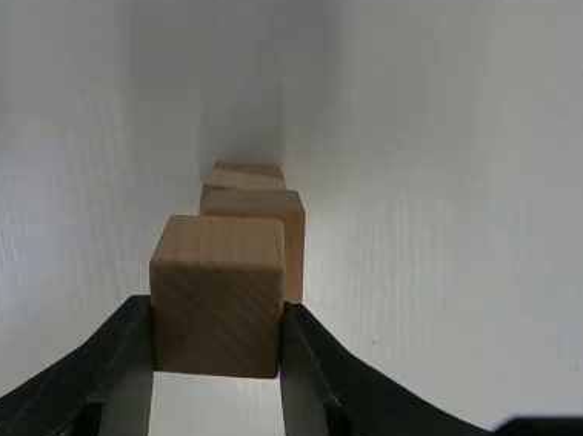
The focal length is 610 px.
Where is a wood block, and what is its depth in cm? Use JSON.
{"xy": [217, 266], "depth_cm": 13.7}
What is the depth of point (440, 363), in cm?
28.1
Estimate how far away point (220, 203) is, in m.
0.187
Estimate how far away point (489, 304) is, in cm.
27.2
